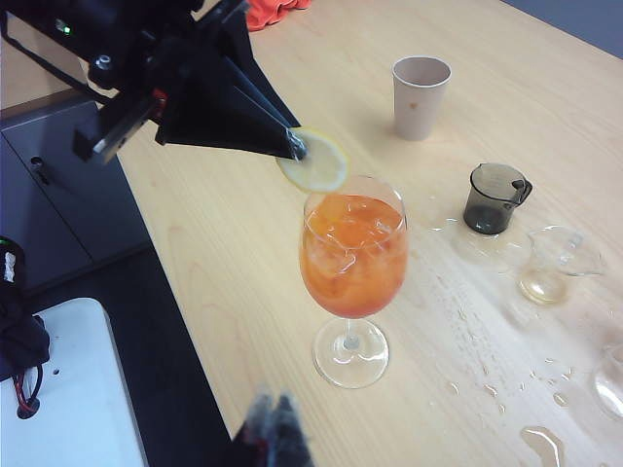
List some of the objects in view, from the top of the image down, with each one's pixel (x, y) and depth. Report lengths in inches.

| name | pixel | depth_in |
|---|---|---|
| white paper cup | [421, 82] | 24.1 |
| black measuring cup | [497, 189] | 19.7 |
| clear glass | [353, 244] | 11.2 |
| clear glass pitcher | [559, 253] | 19.3 |

